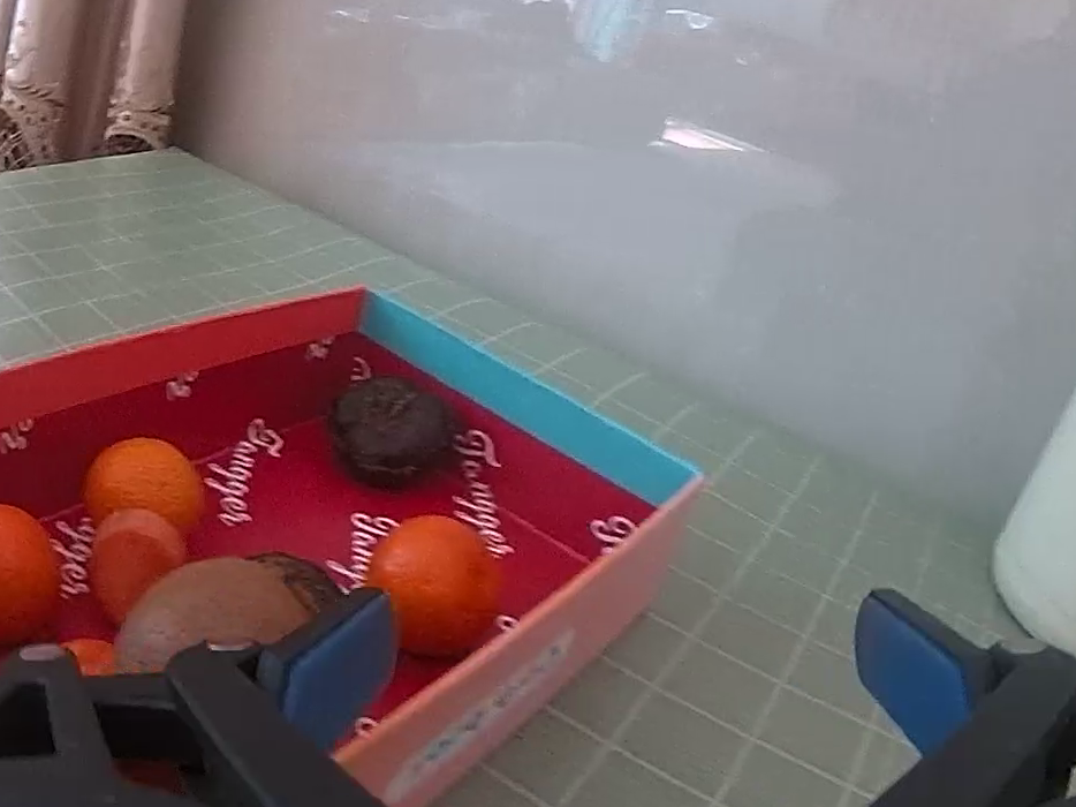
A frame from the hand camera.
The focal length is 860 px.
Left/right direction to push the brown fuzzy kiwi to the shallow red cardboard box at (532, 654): right.
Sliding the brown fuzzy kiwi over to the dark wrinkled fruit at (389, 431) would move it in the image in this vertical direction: up.
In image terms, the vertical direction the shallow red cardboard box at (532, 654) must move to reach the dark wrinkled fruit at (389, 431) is up.
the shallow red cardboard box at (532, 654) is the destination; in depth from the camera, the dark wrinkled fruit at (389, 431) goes closer
